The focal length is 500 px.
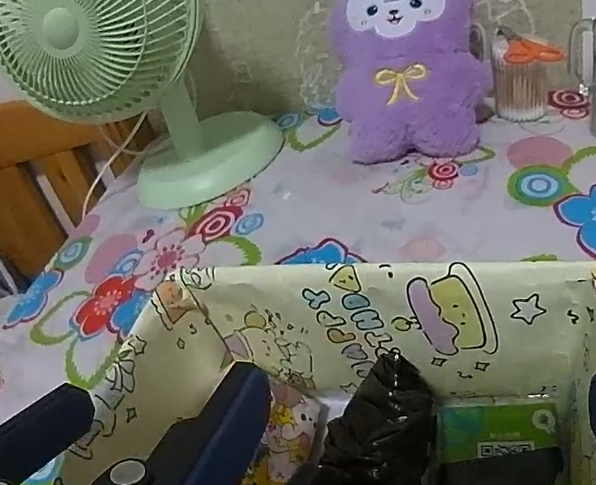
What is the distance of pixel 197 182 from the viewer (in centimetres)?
48.0

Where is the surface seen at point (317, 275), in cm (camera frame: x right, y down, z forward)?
(0.8, 1.3, 20.1)

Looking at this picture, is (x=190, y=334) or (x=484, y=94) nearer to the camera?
(x=190, y=334)

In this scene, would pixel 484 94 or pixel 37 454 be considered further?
pixel 484 94

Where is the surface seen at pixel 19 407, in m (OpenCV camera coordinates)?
(-0.226, 0.123, 0.336)

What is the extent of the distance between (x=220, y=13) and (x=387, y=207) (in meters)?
0.33

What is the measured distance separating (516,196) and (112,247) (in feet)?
1.21

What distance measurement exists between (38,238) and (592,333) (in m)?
0.94

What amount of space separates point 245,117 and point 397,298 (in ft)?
1.35

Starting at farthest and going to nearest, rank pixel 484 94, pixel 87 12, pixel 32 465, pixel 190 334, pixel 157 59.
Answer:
pixel 484 94 → pixel 157 59 → pixel 87 12 → pixel 190 334 → pixel 32 465

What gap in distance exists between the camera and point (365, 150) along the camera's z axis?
1.418 feet

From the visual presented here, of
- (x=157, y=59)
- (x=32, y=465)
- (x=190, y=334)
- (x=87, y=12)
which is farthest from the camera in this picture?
(x=157, y=59)

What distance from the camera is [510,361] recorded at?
0.626ft

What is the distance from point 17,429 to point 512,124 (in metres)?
0.45

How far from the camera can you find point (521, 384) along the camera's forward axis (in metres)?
0.20

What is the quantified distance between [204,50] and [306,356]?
0.46 m

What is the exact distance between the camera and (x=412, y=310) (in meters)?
0.19

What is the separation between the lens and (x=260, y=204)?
0.45 meters

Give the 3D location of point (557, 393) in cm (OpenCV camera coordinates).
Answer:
(11.1, 6.8, 19.2)

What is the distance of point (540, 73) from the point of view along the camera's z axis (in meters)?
0.40

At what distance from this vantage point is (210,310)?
234mm

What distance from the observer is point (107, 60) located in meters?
0.36

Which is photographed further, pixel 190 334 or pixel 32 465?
pixel 190 334
